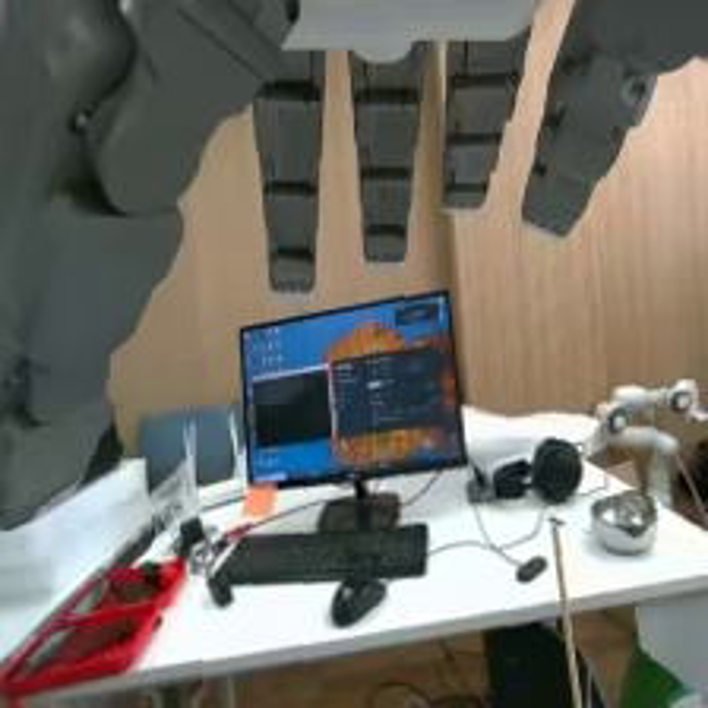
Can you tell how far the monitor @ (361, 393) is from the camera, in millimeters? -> It's roughly 1074 mm from the lens.
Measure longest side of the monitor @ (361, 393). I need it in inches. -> I'd say 21.1 in.
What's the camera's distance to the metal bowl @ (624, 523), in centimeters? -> The camera is 76.8 cm from the metal bowl @ (624, 523).
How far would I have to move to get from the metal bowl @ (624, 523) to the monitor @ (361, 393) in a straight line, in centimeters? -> Around 57.9 cm.
